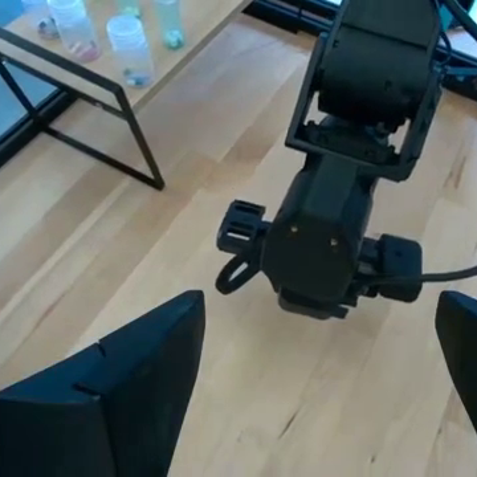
**Could you estimate how far the small bottle at (125, 31) is from the camera (cm)? Round it.**
40 cm

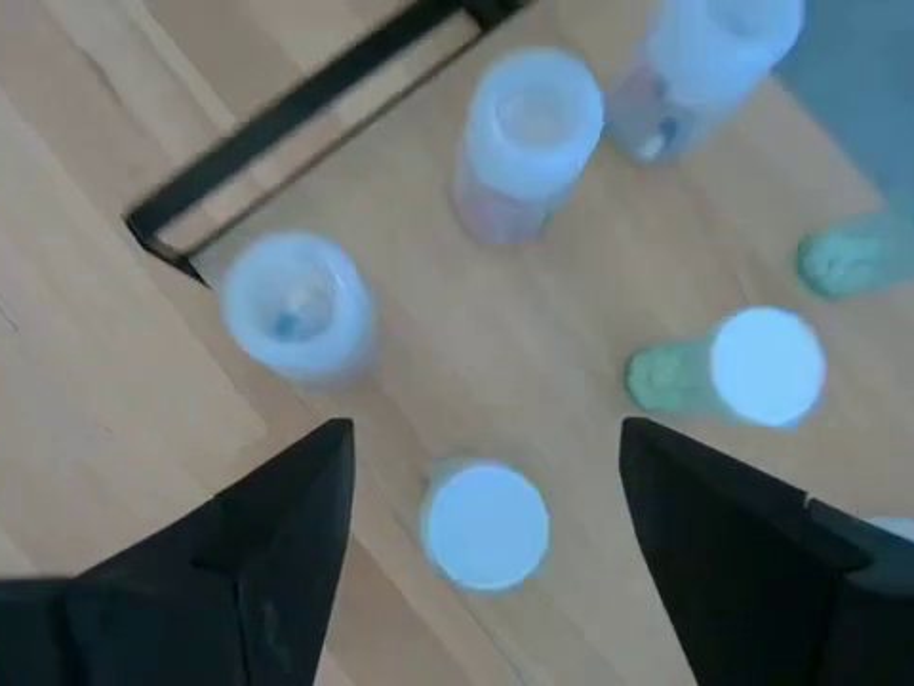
**Could you estimate how far the small translucent white bottle at (532, 134) is from the camera (cm)? Round it.**
15 cm

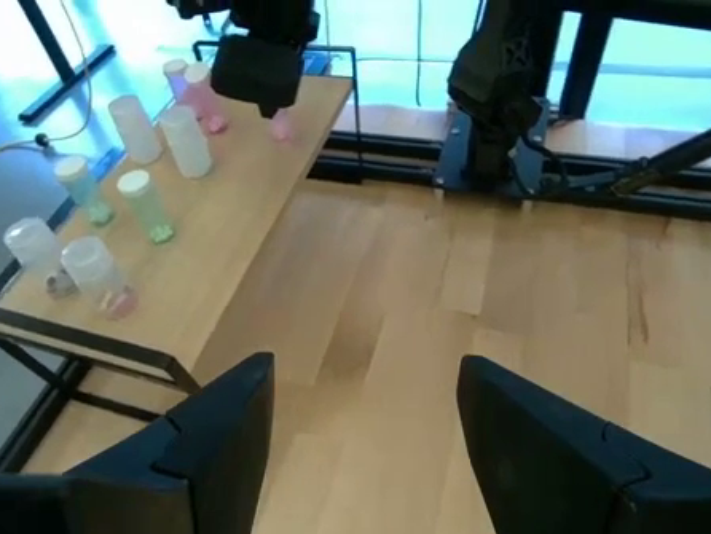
**Could you estimate how far the translucent white bottle at (88, 262) is from the camera (cm)? Round it.**
36 cm

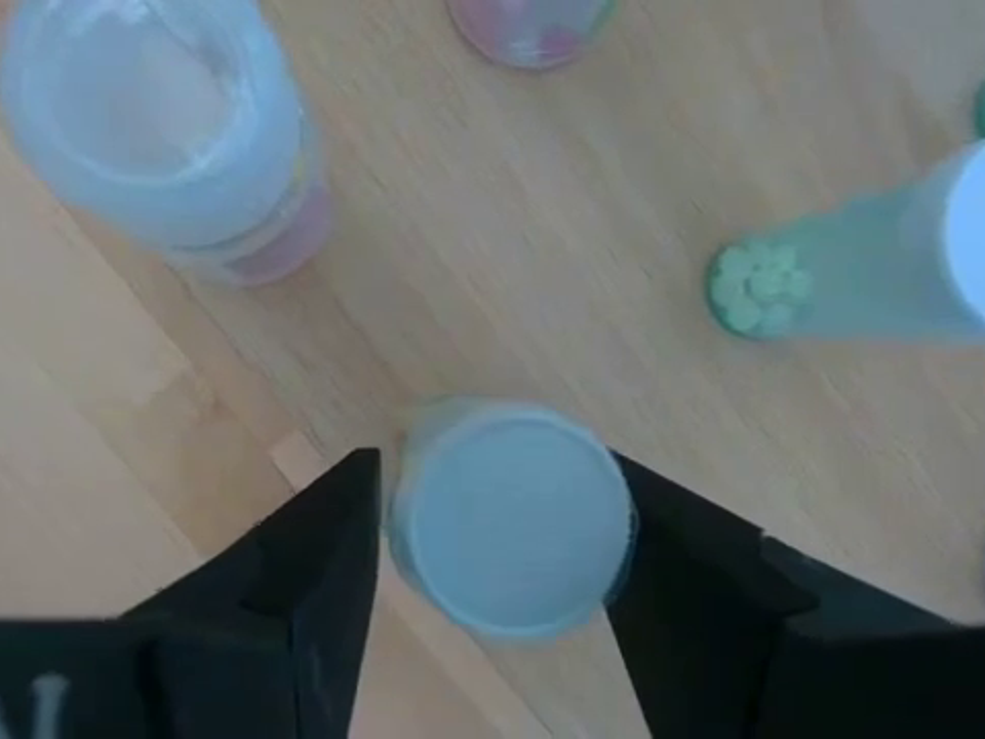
**Could you estimate how far the small translucent white bottle at (159, 124) is from the camera (cm)? Round it.**
7 cm

